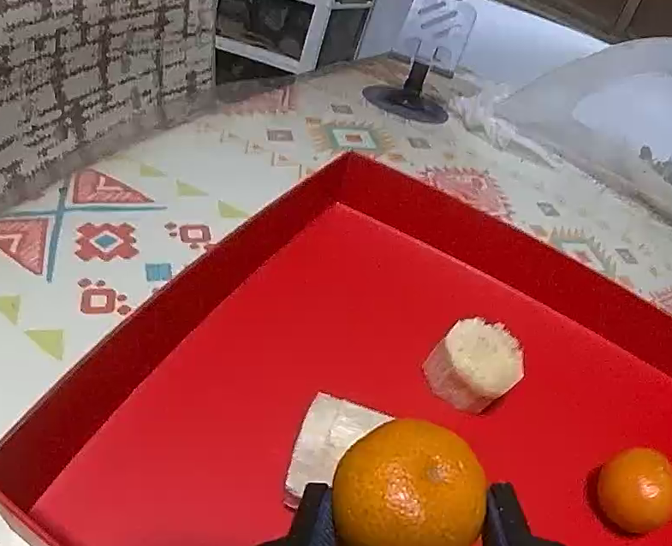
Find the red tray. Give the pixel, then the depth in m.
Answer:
[208, 329], 0.201 m

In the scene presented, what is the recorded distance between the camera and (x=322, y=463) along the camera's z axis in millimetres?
134

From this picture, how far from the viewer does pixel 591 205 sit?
16.13 inches

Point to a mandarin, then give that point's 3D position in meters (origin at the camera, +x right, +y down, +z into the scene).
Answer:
(411, 495), at (0.014, 0.043, 0.095)

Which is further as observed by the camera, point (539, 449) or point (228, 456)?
point (539, 449)

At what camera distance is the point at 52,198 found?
0.25 m

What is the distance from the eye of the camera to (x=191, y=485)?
14.9 cm

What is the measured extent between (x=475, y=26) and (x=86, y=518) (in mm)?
962

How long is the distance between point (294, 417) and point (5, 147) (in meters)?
0.41

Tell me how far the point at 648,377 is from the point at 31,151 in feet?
1.73

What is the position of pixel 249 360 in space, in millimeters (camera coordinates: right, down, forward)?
(-33, 32, 194)

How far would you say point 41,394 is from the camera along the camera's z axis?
0.538 ft

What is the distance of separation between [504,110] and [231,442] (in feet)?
1.36

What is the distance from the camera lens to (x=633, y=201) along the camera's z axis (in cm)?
44.4

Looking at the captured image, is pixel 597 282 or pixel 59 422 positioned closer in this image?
pixel 59 422

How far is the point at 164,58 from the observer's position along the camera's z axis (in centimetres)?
55.9

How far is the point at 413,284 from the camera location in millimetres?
253

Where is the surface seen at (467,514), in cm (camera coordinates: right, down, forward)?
(2.6, 4.9, 9.7)

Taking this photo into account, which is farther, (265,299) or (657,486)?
(265,299)
